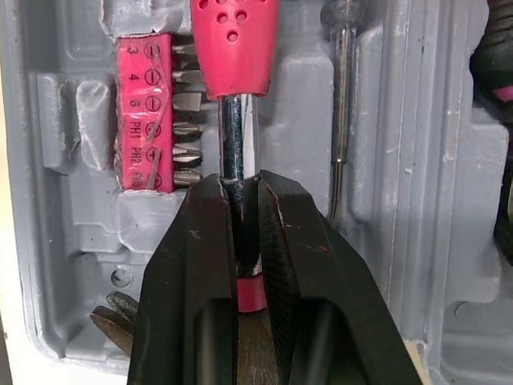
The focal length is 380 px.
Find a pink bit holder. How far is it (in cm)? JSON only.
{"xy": [145, 115], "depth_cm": 10.6}
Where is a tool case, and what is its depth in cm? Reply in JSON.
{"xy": [436, 212], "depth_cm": 9.8}
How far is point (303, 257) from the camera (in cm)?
6.4
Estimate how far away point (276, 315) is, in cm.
7.0
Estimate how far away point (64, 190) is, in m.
0.117
